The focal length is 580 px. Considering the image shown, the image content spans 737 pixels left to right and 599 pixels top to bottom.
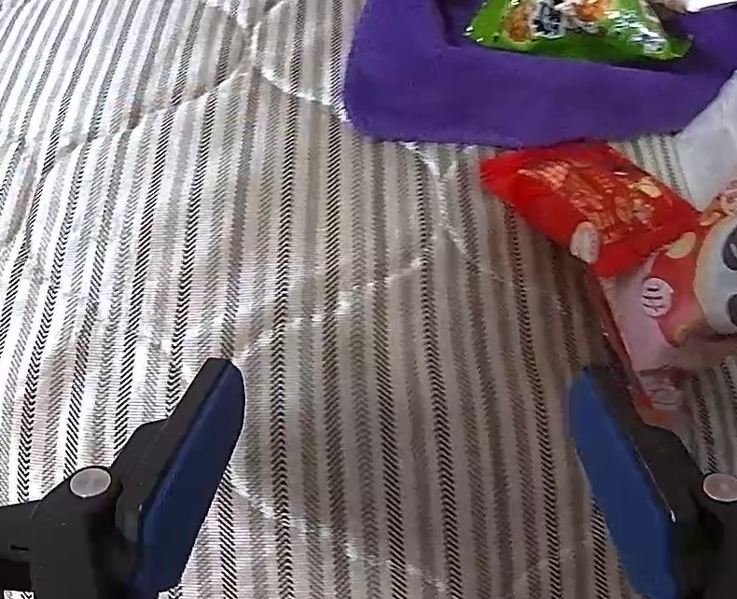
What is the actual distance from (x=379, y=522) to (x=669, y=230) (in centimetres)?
12.5

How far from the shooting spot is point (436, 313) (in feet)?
0.606

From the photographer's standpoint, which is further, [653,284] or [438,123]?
[438,123]

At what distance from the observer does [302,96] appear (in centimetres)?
21.2

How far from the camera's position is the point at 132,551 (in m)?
0.072

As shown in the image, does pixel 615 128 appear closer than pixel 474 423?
No

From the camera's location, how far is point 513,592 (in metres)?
0.154

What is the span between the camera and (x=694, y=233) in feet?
0.497

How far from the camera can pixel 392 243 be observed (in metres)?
0.191

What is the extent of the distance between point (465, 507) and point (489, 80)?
13.8cm

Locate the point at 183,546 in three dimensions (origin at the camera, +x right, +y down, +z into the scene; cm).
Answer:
(-3.0, 4.0, 8.3)

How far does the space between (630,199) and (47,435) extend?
0.197 metres

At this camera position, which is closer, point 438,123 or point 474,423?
point 474,423

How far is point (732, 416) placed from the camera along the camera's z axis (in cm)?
17.8

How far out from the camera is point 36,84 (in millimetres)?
200

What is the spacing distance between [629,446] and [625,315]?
8.5cm

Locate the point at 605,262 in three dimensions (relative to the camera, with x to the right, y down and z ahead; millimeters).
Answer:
(70, -10, 159)
